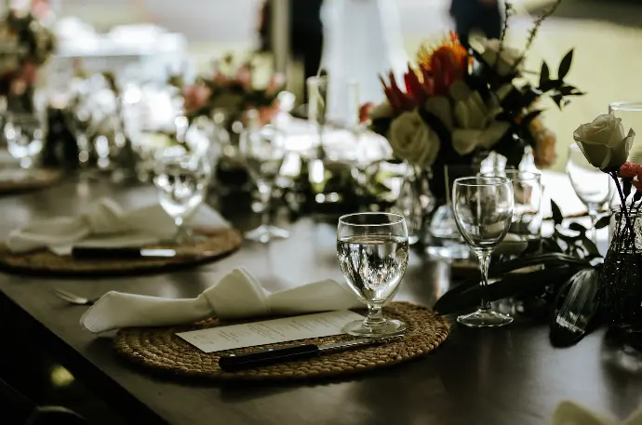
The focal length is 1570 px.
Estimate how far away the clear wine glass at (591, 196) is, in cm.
220.4
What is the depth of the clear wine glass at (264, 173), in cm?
260.7
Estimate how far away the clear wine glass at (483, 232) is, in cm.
191.6
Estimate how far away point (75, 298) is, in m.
2.114
